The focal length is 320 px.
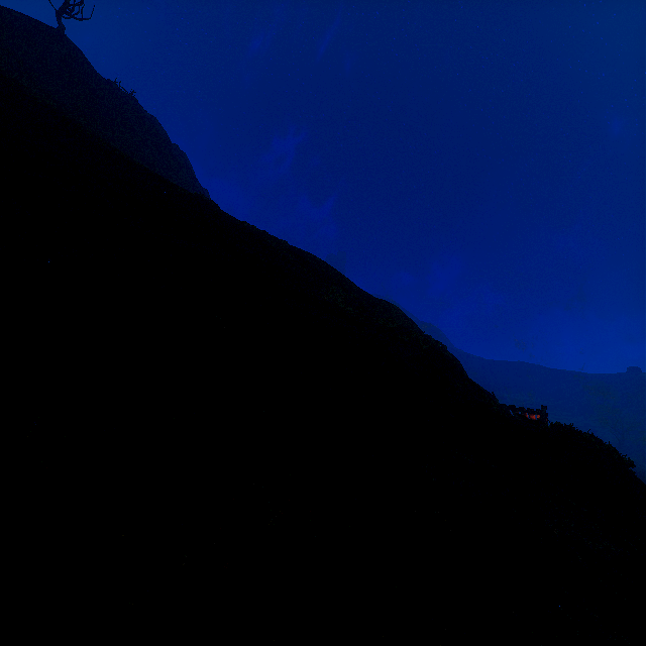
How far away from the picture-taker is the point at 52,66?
20.3 m

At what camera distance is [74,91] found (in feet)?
67.5

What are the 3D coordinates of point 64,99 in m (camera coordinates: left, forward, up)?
(15.61, 19.47, 13.48)

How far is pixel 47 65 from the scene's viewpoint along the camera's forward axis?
789 inches

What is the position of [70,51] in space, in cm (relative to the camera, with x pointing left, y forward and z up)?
(1690, 2159, 1812)

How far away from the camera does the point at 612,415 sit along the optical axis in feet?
250

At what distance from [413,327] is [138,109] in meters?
28.3

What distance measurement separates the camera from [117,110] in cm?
2342

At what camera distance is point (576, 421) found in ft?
252

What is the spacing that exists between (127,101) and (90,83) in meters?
3.75

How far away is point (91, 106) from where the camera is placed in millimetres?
20766

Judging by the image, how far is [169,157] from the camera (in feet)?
91.3

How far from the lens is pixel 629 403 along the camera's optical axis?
7669cm

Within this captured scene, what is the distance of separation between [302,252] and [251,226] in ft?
7.32

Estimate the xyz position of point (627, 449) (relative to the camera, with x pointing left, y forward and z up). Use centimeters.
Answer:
(-5612, 5956, -2336)
